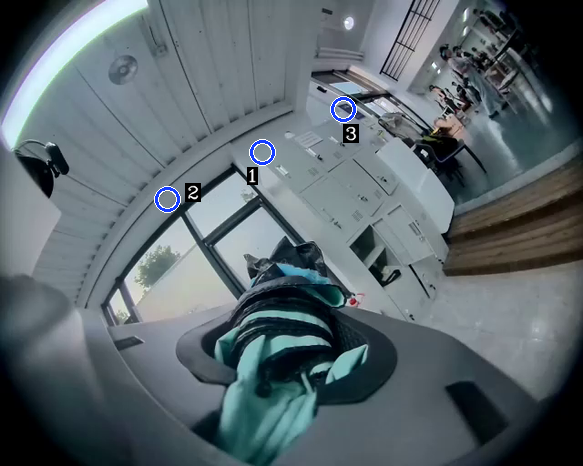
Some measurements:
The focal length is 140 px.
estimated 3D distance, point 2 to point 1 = 1.29 m
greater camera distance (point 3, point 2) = point 3
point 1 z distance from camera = 1.46 m
